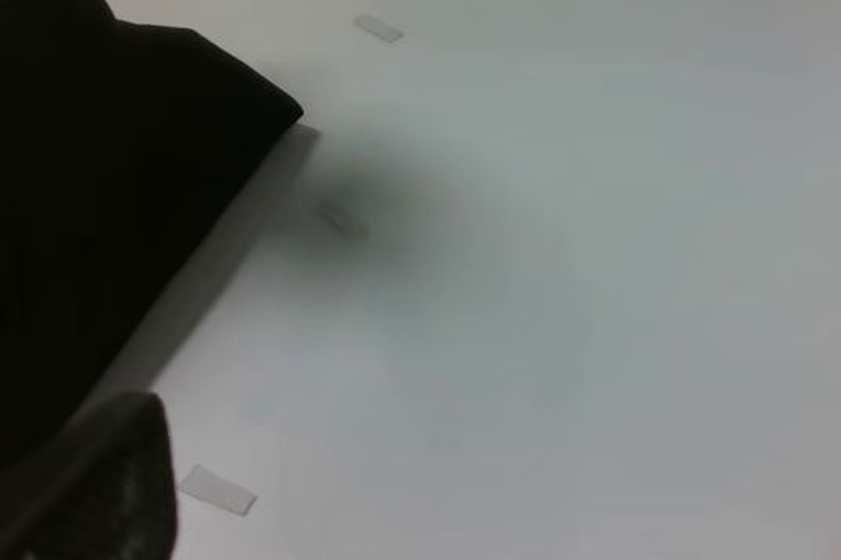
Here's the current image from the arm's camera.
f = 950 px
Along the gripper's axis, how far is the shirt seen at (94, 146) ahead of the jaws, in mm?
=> ~274 mm
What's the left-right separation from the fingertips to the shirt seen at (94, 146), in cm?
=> Left 16.0 cm
